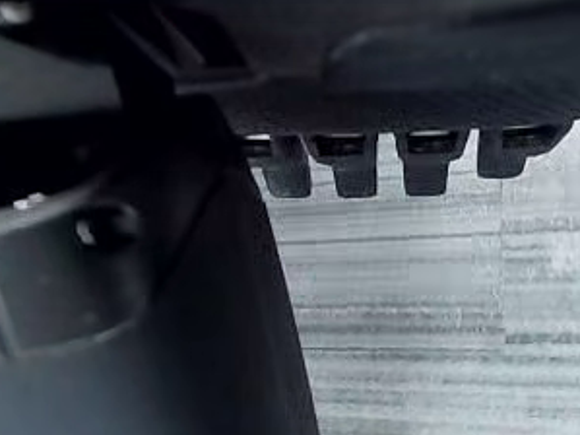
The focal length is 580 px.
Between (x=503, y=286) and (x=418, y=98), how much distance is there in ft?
1.608

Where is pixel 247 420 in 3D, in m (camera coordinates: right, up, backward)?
(-0.004, -0.021, -0.060)

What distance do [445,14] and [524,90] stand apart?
0.79 inches

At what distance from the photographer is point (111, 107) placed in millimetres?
53

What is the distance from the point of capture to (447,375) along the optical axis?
0.533 meters

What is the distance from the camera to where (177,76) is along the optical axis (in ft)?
0.197

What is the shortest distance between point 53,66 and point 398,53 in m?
0.030

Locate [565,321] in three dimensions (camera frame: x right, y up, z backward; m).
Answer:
(0.246, -0.092, -0.494)

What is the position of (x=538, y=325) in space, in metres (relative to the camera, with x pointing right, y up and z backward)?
(0.225, -0.097, -0.503)

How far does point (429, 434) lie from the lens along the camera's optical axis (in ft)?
1.762

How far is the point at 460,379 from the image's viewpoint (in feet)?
1.732

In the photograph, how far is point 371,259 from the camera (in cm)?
56.5

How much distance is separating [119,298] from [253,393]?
19 mm

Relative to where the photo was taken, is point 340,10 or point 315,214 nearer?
point 340,10

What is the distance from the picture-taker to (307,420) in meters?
0.075

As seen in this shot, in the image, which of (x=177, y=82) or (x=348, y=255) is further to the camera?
(x=348, y=255)

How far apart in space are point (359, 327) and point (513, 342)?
0.147 m

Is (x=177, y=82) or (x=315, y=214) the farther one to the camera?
(x=315, y=214)

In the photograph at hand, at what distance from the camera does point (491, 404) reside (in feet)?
1.693

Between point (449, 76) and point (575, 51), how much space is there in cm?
1.2

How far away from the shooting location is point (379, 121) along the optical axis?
75 millimetres
